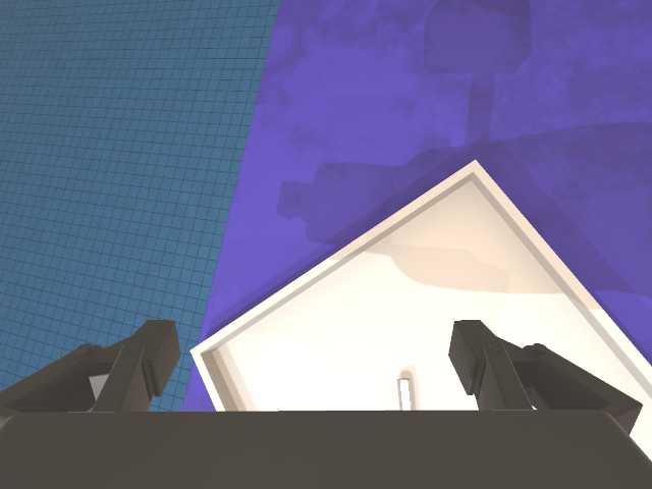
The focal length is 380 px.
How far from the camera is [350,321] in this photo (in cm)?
27.3

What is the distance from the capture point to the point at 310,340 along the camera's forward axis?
27.8 centimetres

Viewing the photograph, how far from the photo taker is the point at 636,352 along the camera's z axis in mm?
212

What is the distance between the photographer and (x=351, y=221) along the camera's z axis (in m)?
0.292

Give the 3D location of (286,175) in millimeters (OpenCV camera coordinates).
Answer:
(-32, -57, 315)

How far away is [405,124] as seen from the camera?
11.68 inches

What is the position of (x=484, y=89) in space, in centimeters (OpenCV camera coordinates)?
(11.9, -11.6, 28.6)

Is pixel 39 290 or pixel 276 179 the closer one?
pixel 276 179

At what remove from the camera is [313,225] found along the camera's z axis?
0.299m

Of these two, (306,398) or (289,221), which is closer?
(306,398)

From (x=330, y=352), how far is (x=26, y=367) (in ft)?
5.033

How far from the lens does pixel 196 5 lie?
1482 millimetres

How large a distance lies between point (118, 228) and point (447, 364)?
4.528 feet

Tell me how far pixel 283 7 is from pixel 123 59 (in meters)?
1.495

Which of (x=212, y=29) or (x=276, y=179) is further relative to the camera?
(x=212, y=29)

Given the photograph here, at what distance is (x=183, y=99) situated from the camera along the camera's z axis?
1.401m

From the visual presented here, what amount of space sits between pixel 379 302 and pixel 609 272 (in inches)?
5.74
